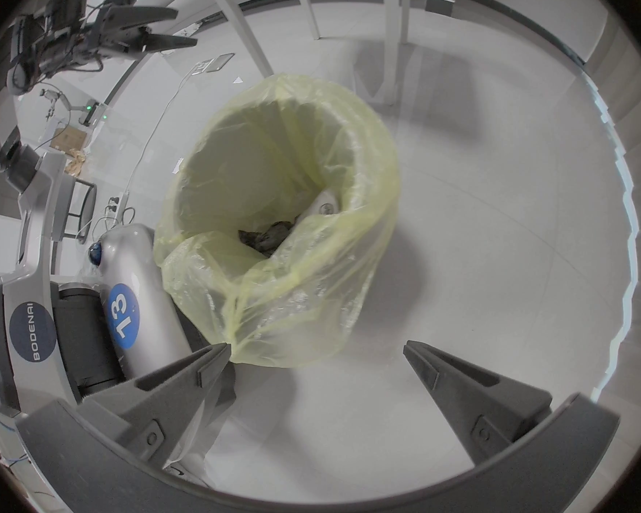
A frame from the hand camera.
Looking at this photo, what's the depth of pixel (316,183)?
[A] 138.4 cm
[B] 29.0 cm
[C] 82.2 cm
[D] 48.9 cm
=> [B] 29.0 cm
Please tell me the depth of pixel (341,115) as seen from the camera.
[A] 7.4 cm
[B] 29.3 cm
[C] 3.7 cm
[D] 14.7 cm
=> [D] 14.7 cm
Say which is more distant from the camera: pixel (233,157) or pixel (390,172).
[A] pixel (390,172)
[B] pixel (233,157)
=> [B] pixel (233,157)
